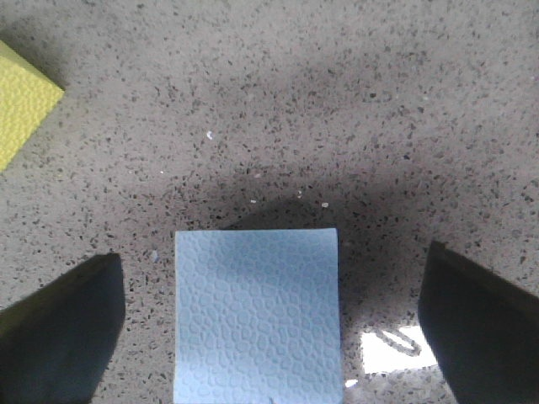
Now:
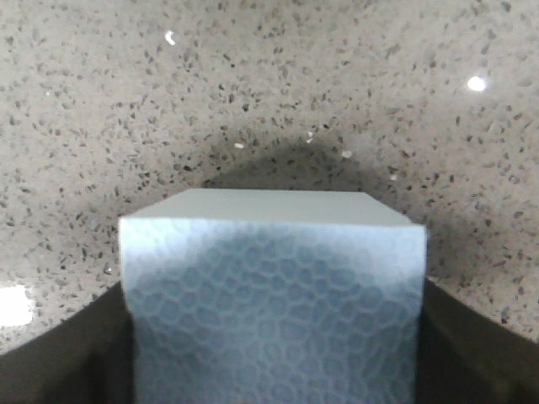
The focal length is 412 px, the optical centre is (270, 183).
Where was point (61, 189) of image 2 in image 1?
[134, 234]
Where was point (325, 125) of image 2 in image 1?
[309, 186]
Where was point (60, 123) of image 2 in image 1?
[136, 190]
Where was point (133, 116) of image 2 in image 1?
[184, 184]
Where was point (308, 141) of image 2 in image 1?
[299, 197]
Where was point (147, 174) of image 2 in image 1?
[192, 222]
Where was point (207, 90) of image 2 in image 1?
[232, 166]
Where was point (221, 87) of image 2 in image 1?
[241, 164]
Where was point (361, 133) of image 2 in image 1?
[333, 190]
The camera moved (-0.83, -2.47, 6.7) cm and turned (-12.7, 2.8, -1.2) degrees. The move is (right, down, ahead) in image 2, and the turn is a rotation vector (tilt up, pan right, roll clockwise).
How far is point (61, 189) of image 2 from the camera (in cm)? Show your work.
Match in image 1: (134, 234)
Lens distortion: small
With the camera's turn undone = (134, 234) rotated by (12.7, -2.8, 1.2) degrees = (111, 139)
Disparity in x = 111 - 61 = 50 px
Pixels from centre = 111 - 270 = -159 px
Depth = (focal length × move right - pixels from centre × move ahead) / disparity = (412 × (-0.83) - (-159) × 6.7) / 50 = (-341.96 - (-1065.3)) / 50 = 723.34 / 50 = 14.5 cm
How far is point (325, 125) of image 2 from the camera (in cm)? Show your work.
Match in image 1: (309, 186)
Lens distortion: small
With the camera's turn undone = (309, 186) rotated by (12.7, -2.8, 1.2) degrees = (290, 94)
Disparity in x = 290 - 325 = -35 px
Pixels from centre = 290 - 270 = 20 px
Depth = (focal length × move right - pixels from centre × move ahead) / disparity = (412 × (-0.83) - 20 × 6.7) / (-35) = (-341.96 - 134) / (-35) = -475.96 / (-35) = 13.6 cm
